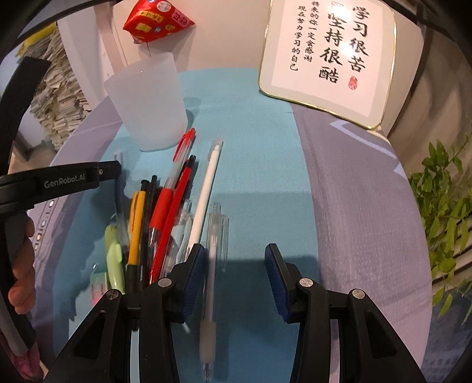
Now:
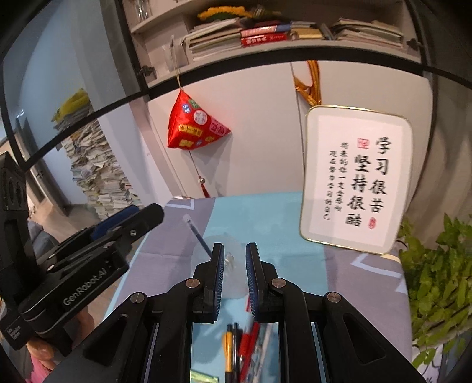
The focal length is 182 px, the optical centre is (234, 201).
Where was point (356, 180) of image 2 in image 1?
[330, 33]
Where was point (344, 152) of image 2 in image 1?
[315, 8]
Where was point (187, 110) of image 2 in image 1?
[152, 1]
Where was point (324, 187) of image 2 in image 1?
[291, 36]
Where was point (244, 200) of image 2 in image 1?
[197, 73]
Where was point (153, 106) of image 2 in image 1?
[118, 8]
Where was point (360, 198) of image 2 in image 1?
[336, 52]
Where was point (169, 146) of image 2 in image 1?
[124, 28]
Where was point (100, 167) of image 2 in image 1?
[57, 88]
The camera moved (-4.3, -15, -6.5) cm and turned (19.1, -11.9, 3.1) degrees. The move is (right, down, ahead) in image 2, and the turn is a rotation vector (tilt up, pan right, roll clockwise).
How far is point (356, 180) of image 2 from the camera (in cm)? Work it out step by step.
Same point in image 1: (330, 33)
Lens distortion: too large to triangulate
Depth by eye ≈ 24.4 cm
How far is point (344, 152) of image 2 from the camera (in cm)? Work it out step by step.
Same point in image 1: (315, 8)
Lens distortion: too large to triangulate
Depth by eye ≈ 24.5 cm
